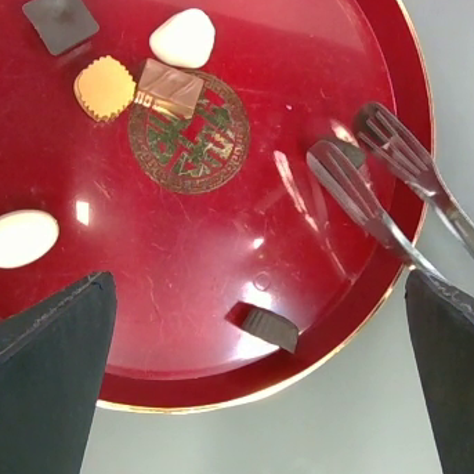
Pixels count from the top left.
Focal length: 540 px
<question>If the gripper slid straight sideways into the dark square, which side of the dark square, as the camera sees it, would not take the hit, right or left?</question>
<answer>left</answer>
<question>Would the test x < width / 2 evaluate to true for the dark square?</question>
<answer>yes</answer>
